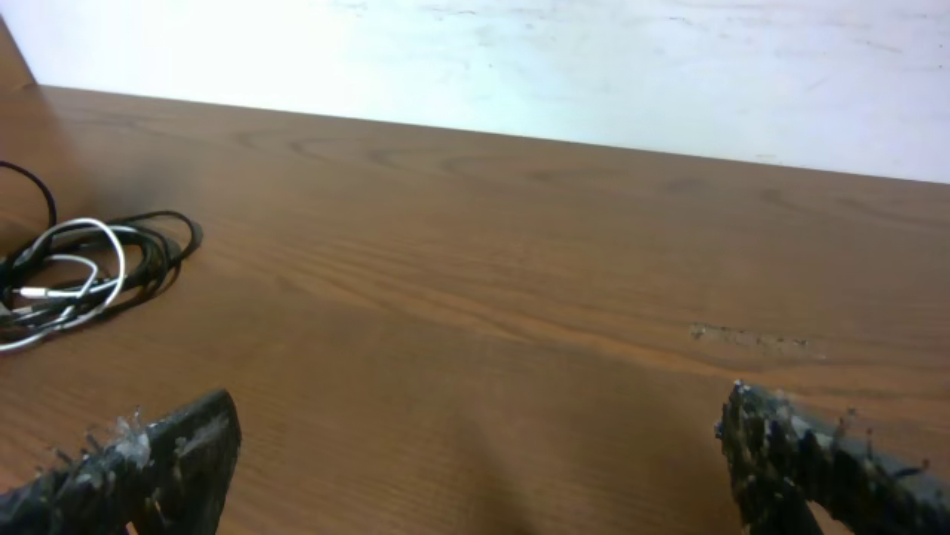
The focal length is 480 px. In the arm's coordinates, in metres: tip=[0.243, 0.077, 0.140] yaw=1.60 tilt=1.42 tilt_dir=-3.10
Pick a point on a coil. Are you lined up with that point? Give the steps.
Coil: at (91, 259)
Spot straight below the gripper: below the image
Error right in the image ≈ -0.324 m
Error up in the image ≈ 0.272 m
Image right, in the arm's axes = (cos(yaw), sin(yaw)) = (cos(1.60), sin(1.60)) = (-0.029, 1.000)
Image up, in the arm's axes = (-sin(yaw), cos(yaw)) = (-1.000, -0.029)
Move = error right · image right + error up · image up = -0.324 · (-0.029, 1.000) + 0.272 · (-1.000, -0.029) = (-0.263, -0.332) m
Goal = tip + move = (0.243, 0.077) + (-0.263, -0.332) = (-0.020, -0.255) m
Distance to move = √((-0.263)² + (-0.332)²) = 0.424 m
Lined up (within 0.02 m)? 0.424 ≥ 0.02, so no
